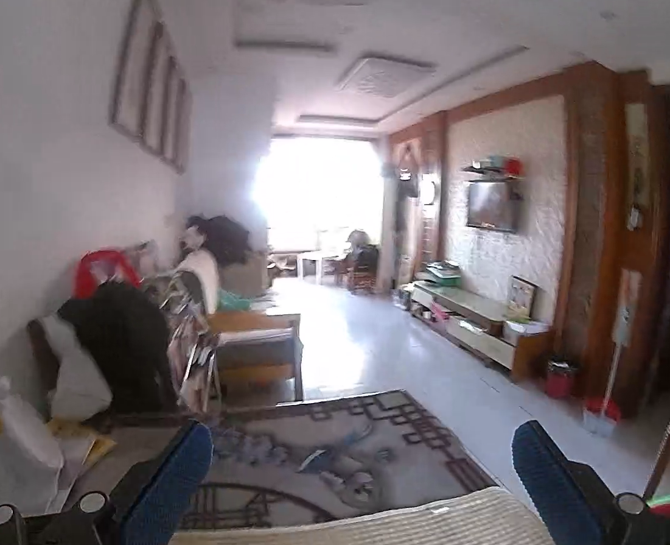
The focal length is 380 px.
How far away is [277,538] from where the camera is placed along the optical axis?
0.39 meters

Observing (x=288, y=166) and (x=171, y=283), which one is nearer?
(x=171, y=283)

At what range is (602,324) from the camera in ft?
6.51

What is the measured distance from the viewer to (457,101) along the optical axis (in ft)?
11.77

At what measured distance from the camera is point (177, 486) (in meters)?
0.08

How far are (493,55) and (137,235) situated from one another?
2.77 m

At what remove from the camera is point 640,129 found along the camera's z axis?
64.09 inches

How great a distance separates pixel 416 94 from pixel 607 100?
2243 millimetres

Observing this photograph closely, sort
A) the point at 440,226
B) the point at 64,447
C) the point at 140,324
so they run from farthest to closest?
1. the point at 440,226
2. the point at 140,324
3. the point at 64,447

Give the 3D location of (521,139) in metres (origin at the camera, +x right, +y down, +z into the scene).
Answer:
(1.563, -1.194, 2.803)

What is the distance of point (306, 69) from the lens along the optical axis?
120.93 inches

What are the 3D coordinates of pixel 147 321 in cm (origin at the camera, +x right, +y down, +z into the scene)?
(-49.0, 11.4, 88.3)

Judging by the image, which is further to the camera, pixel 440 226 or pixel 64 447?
pixel 440 226

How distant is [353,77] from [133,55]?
238.4cm

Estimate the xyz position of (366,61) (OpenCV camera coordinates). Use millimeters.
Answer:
(226, -1811, 2821)

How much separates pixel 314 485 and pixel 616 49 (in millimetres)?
2661

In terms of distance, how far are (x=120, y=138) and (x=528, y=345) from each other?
2.80 metres

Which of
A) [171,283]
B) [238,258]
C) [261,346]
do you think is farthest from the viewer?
[238,258]

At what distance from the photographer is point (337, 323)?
384.3 centimetres

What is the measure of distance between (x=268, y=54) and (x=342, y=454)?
9.884ft

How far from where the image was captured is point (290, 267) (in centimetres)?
579.7

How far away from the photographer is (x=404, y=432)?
657 mm

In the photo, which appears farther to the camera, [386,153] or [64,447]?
[386,153]
